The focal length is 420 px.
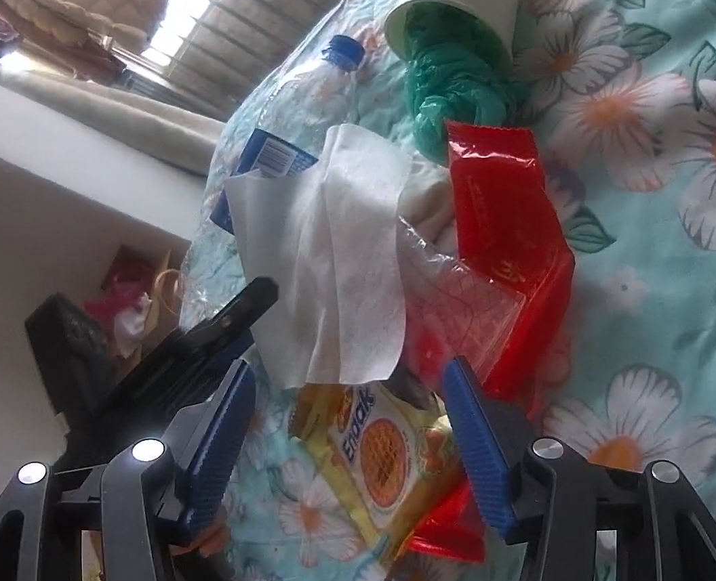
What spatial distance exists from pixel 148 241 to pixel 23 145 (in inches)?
23.63

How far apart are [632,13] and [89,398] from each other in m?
0.346

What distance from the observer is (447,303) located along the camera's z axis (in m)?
0.173

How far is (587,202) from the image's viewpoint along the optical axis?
0.509 feet

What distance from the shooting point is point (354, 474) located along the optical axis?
0.205 metres

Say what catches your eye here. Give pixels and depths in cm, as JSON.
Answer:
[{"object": "red wrapper", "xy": [509, 235], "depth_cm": 15.4}, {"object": "yellow snack bag", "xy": [373, 452], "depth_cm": 20.0}]

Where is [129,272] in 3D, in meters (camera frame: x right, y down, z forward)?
(-0.827, -0.058, 1.359)

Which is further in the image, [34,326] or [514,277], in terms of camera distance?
[34,326]

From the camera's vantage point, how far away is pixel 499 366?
5.89 inches

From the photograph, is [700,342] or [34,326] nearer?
[700,342]

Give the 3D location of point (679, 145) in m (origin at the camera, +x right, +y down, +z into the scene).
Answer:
(0.129, -0.056, 0.123)

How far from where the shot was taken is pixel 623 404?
0.409 ft

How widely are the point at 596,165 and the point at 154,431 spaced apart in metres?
0.236

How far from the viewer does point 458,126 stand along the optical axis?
155 millimetres

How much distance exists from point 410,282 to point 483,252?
0.125 feet

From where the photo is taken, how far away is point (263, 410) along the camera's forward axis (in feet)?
0.931

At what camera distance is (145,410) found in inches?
6.98

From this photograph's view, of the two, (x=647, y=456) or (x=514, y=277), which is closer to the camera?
(x=647, y=456)
